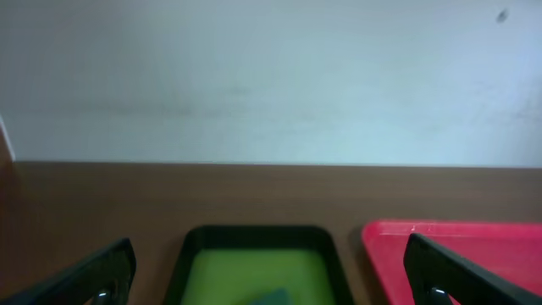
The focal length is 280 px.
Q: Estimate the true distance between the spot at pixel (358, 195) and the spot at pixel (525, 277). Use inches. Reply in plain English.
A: They're about 9.9 inches apart.
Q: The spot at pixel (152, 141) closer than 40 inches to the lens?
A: yes
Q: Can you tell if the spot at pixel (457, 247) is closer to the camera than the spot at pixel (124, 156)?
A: yes
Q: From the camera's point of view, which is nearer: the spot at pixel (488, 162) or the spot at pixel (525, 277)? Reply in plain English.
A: The spot at pixel (525, 277), it seems.
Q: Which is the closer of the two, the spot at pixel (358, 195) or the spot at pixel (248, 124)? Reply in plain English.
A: It's the spot at pixel (358, 195).
